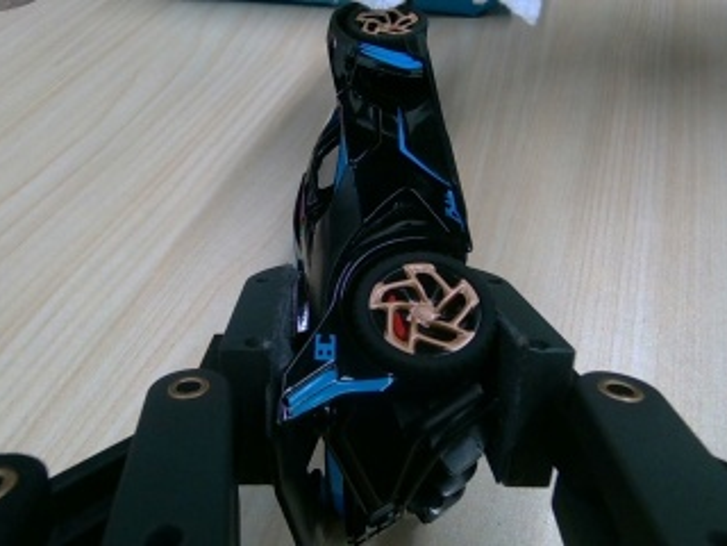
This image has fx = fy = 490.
<question>Estimate the camera's range to the car at (382,194). Roughly is fine.</question>
<answer>9 cm</answer>
<question>Quick sanity check: the spot at pixel (684,128) more than 29 cm out from the camera? Write 1 for yes and 0 for no.</question>
<answer>0</answer>
<question>Less than 4 cm from the camera: is that where the spot at pixel (389,212) is? Write 1 for yes and 0 for no.</question>
<answer>0</answer>
